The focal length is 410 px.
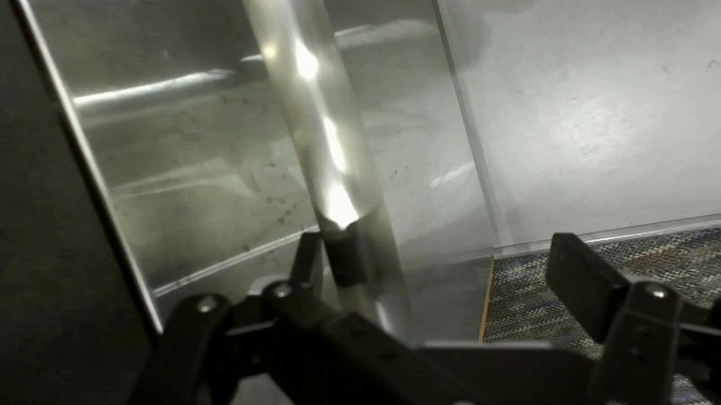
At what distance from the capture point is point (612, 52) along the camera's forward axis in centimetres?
74.8

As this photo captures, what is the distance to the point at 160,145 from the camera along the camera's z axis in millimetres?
142

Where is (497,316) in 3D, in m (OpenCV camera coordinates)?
(0.315, 0.263, 0.954)

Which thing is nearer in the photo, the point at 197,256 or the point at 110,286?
the point at 110,286

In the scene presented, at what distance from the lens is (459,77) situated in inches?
33.28

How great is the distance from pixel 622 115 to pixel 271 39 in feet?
2.708

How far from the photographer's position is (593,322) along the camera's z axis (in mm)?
132

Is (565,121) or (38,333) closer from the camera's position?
(38,333)

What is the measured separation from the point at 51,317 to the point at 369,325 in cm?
7.9

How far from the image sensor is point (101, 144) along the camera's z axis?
12.3 cm

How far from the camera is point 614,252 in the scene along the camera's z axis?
84.4 cm

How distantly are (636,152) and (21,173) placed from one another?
913mm

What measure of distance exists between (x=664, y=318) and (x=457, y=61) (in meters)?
0.810

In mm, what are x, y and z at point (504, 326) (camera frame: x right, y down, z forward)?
(331, 287, 955)

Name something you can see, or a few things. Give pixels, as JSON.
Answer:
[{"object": "handle", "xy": [327, 135]}]

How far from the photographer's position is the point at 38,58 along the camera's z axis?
0.112 meters

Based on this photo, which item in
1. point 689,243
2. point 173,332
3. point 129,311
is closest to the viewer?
point 173,332

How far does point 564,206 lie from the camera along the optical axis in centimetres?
84.9
